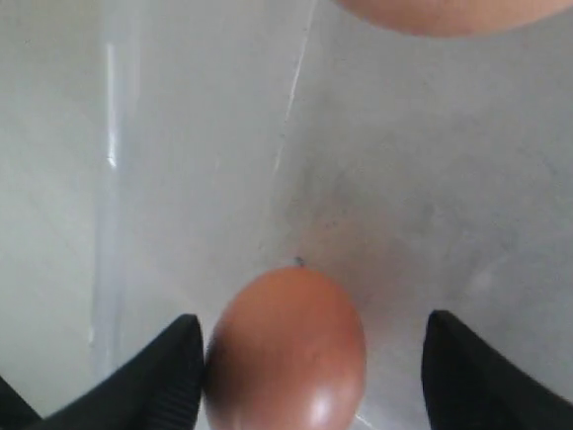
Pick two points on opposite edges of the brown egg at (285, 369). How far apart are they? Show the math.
True span ≈ 3.8 cm
Edge pixels: (208, 360), (363, 380)
Apparent span = √((363 − 208)² + (380 − 360)²) = 156 px
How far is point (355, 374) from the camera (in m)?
0.115
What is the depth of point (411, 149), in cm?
12.6
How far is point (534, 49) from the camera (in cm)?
10.6
